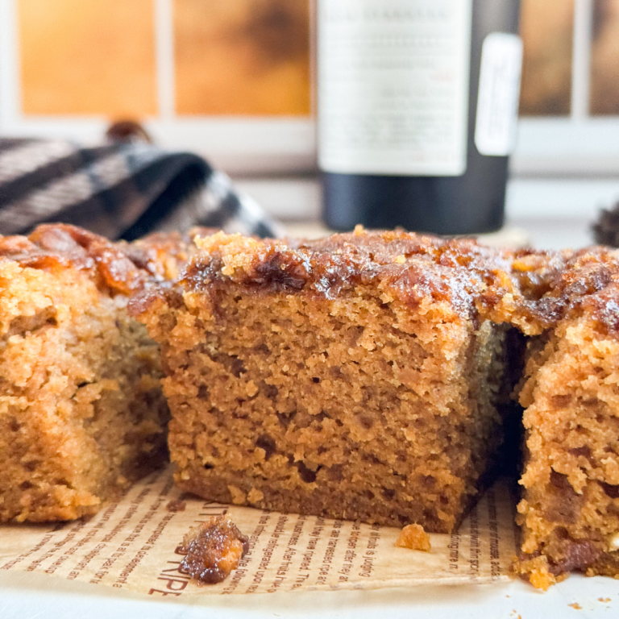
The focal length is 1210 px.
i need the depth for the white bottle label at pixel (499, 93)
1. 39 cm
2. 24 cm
1

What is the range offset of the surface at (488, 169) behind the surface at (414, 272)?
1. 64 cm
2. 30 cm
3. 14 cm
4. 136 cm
3

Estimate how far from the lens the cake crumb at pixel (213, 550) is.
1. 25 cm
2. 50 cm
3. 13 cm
1

